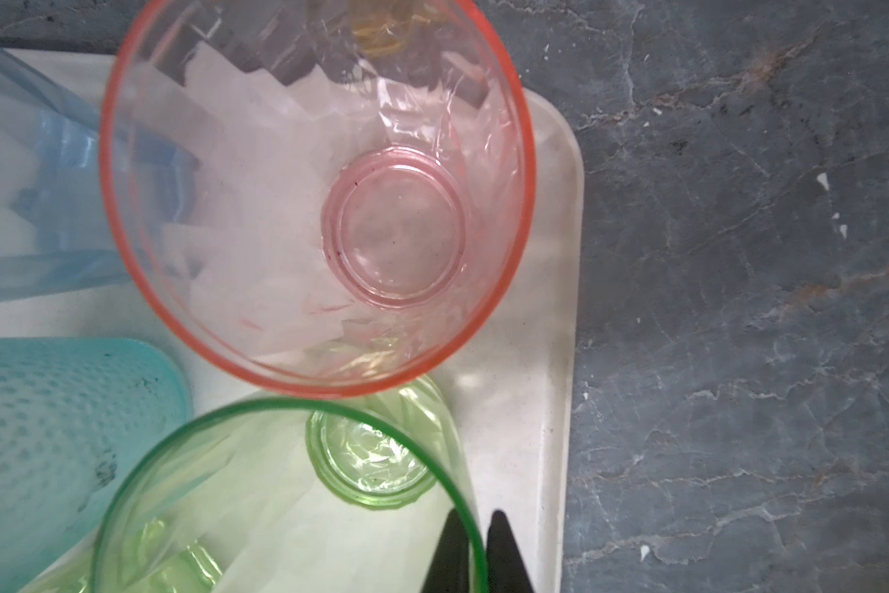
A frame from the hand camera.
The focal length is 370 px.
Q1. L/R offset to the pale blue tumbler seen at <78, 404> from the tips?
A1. Left 128 mm

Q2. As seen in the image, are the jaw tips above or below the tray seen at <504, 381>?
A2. Below

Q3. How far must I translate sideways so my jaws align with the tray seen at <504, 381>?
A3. Right 8 mm

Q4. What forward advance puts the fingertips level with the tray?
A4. 79 mm

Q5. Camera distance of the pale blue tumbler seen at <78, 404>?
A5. 116 mm

